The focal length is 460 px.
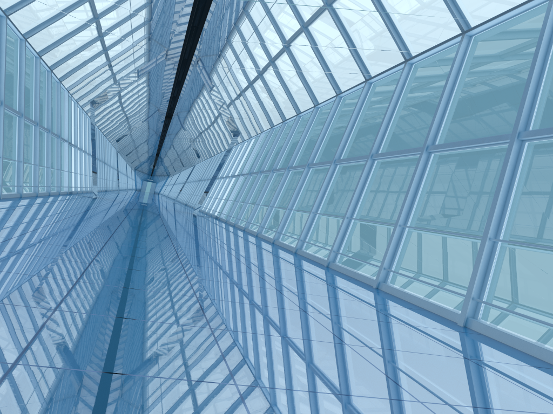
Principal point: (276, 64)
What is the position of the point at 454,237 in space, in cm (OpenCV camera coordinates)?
(1488, 1446, 3823)

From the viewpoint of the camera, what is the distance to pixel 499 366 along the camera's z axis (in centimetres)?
346

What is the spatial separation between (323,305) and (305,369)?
86.6 inches

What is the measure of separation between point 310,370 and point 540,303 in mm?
49014

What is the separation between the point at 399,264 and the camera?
111 ft

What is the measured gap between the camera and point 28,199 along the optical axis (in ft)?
41.3

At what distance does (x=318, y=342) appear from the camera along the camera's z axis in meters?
3.25

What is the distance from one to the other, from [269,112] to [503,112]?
119 feet

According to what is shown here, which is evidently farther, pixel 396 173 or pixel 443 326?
pixel 396 173

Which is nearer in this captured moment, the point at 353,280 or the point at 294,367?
the point at 294,367

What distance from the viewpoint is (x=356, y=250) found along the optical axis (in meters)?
30.5

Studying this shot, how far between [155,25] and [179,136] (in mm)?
16883

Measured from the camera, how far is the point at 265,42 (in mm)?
8667

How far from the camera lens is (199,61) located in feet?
32.5

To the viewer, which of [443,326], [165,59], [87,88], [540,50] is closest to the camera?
[443,326]

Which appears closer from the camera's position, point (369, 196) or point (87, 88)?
point (87, 88)

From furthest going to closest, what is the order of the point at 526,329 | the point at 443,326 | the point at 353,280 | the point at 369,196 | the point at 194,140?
the point at 526,329 > the point at 369,196 > the point at 194,140 > the point at 353,280 > the point at 443,326

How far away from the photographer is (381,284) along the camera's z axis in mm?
6715

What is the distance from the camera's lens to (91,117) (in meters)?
22.2

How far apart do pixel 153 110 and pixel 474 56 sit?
1501 inches

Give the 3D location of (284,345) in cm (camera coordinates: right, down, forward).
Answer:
(5, 186, 301)

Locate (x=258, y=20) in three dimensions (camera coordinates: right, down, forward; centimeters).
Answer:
(-30, -72, 751)

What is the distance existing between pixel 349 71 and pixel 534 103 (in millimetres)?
5421
